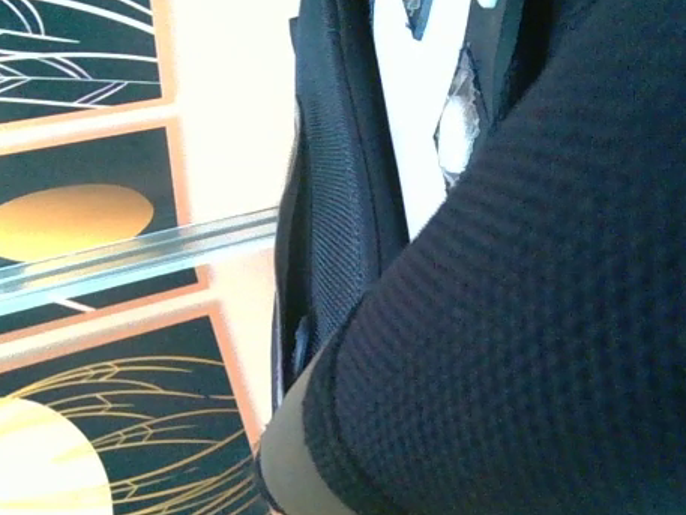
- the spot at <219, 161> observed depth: 634 mm
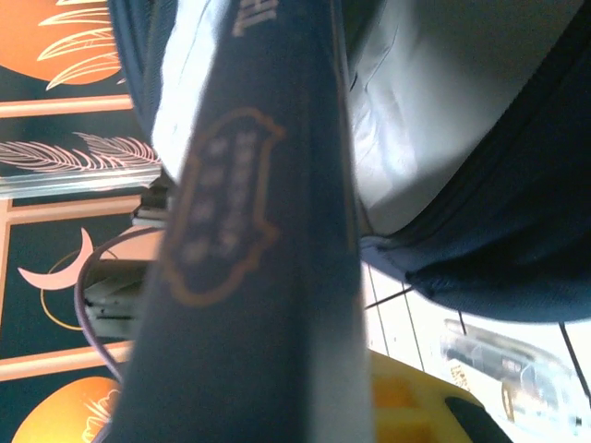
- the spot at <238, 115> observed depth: 58 mm
